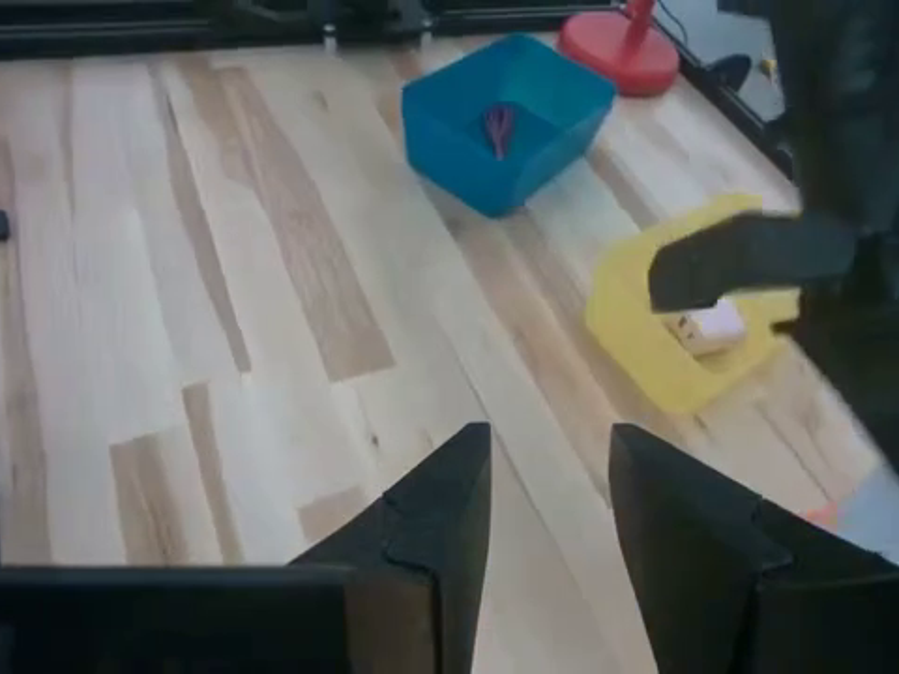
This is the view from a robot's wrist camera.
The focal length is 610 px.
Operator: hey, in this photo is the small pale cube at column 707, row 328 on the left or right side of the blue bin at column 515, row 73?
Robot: right
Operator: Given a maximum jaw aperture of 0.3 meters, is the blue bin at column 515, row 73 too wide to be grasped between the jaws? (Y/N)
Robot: N
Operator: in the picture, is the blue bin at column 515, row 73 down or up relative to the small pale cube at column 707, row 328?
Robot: up
